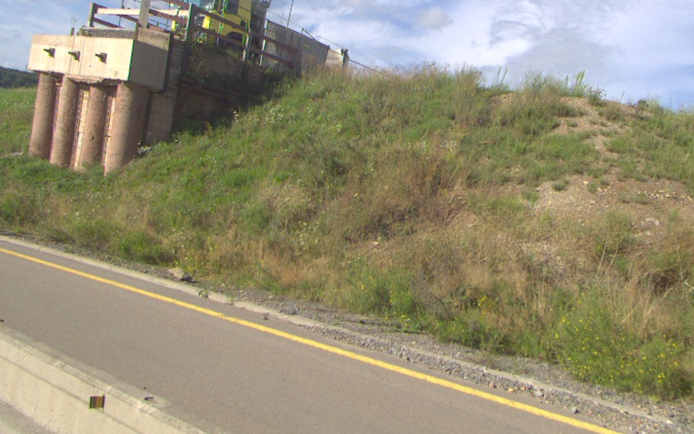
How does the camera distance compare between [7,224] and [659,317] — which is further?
[7,224]

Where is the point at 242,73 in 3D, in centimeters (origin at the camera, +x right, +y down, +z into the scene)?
(-368, -494, 2076)

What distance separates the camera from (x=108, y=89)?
1905 centimetres

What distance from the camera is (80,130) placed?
19992 millimetres

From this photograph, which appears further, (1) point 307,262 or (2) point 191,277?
(1) point 307,262

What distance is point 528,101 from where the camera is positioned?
48.1ft

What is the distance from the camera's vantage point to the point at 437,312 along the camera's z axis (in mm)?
6694

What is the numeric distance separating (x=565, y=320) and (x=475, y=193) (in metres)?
4.81

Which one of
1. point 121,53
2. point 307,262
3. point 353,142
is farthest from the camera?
point 121,53

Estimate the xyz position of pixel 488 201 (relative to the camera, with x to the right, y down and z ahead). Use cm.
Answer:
(273, -28, 1067)

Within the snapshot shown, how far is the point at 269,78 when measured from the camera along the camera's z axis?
2173cm

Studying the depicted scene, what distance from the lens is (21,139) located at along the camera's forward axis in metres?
22.5

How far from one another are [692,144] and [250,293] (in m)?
11.6

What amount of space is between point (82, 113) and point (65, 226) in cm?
948

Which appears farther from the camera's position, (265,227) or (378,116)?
(378,116)

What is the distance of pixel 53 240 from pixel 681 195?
12.1m

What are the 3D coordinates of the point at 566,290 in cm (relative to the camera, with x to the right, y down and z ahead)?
(318, 102, 790)

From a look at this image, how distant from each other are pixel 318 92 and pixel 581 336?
15.6m

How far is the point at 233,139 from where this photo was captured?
58.2 feet

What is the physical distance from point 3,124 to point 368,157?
18702 mm

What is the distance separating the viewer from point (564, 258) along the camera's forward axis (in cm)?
928

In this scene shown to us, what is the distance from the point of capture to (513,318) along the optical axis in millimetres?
6956

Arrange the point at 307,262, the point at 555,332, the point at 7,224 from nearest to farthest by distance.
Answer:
the point at 555,332
the point at 307,262
the point at 7,224
